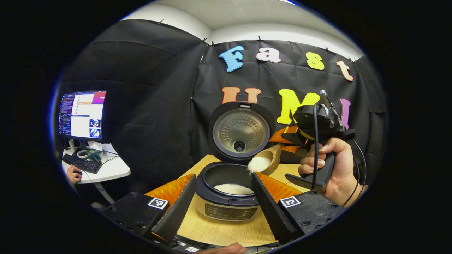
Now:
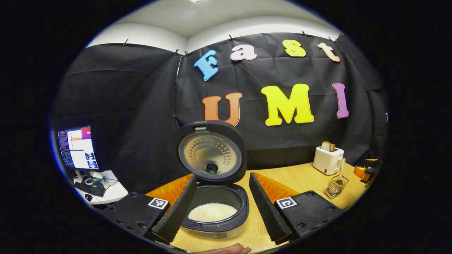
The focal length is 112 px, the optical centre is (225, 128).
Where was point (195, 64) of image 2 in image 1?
[221, 55]
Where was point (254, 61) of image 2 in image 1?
[277, 64]
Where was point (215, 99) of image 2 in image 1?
[234, 90]
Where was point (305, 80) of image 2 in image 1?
[317, 91]
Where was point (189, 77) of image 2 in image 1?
[212, 66]
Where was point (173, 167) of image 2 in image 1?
[180, 148]
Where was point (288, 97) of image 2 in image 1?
[300, 102]
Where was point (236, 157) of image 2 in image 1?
[264, 138]
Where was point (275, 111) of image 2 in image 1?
[287, 111]
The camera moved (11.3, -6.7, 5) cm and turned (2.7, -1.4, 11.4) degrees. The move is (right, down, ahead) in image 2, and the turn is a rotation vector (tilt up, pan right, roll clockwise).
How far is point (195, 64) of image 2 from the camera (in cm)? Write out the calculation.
Match in image 1: (221, 55)
Lens distortion: too large to triangulate
Depth ≈ 89.6 cm
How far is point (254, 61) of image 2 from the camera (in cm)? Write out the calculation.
Match in image 1: (277, 64)
Lens distortion: too large to triangulate
Depth ≈ 69.1 cm
